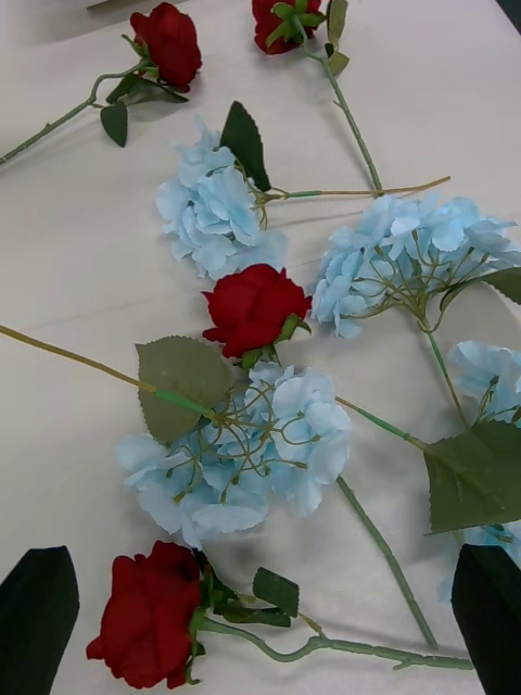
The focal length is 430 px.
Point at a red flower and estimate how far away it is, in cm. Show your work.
Pixel: (145, 623)
Edge pixels: (106, 606), (189, 622)
Apparent span = sqrt((189 - 106)^2 + (622 - 606)^2) = 85 px
True span: about 5.2 cm
Distance = focal length * true span / apparent span = 430 * 5.2 / 85 = 26.3 cm
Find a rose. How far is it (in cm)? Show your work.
Pixel: (252, 307)
Edge pixels: (210, 339), (287, 278)
Apparent span = sqrt((287 - 210)^2 + (339 - 278)^2) = 98 px
True span: about 7.5 cm
Distance = focal length * true span / apparent span = 430 * 7.5 / 98 = 32.9 cm
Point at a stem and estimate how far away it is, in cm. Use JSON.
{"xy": [347, 493], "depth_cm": 32.6}
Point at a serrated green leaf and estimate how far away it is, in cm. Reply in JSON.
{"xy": [189, 367], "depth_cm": 33.5}
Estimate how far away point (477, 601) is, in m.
0.089
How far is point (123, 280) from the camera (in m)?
0.418
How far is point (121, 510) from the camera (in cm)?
33.8
